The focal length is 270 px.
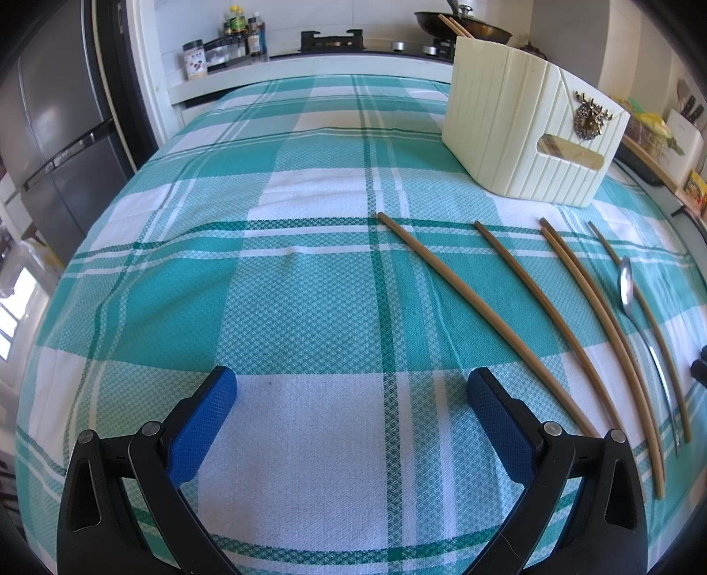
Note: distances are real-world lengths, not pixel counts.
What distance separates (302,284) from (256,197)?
3.57 inches

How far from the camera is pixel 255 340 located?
11.9 cm

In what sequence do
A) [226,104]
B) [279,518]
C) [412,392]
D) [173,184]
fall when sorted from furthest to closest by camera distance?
1. [226,104]
2. [173,184]
3. [412,392]
4. [279,518]

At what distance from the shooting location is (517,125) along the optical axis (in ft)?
0.46

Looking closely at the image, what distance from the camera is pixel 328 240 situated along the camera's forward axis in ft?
0.52

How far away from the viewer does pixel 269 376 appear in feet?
0.36

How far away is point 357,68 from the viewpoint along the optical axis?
0.44m

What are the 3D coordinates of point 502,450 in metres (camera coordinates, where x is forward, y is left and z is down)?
(0.071, -0.051, 0.054)

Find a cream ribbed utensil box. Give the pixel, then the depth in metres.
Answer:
[525, 132], 0.142 metres

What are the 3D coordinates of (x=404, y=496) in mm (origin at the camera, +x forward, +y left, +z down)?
(81, -20, 76)

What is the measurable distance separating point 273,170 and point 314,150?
4.7 centimetres

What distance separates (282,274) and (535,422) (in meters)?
0.13

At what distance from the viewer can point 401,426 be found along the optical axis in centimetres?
9.7

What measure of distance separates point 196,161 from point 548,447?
0.33 m

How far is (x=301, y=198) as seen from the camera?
18.0 centimetres

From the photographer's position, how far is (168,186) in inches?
7.91

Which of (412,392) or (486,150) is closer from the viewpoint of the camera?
(412,392)

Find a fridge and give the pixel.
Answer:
(53, 124)

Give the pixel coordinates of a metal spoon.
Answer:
(626, 283)

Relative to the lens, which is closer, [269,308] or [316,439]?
[316,439]
